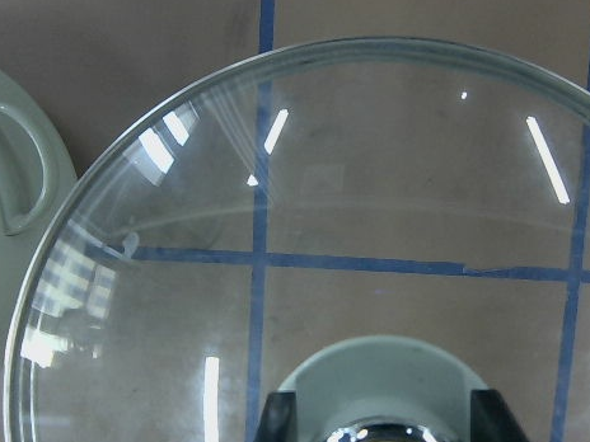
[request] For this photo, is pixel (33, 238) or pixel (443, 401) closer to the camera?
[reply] pixel (443, 401)
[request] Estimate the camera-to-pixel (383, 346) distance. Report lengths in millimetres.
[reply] 168
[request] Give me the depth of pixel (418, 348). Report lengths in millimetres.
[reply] 167
